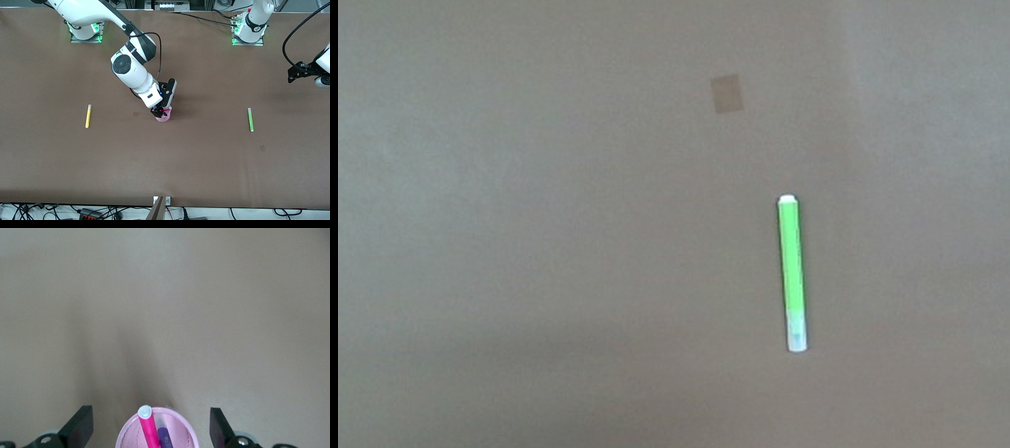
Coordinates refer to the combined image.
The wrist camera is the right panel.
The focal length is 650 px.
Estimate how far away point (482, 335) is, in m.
0.569
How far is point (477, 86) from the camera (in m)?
0.543
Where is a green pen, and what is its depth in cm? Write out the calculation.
Location: (791, 275)
Endpoints: (787, 194), (798, 351)
Size in the image = sqrt((798 - 787)^2 + (351 - 194)^2) = 157 px
True size: about 13.5 cm
Distance = focal length * true size / size in the image = 650 * 13.5 / 157 = 55.9 cm
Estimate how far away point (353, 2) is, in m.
0.536
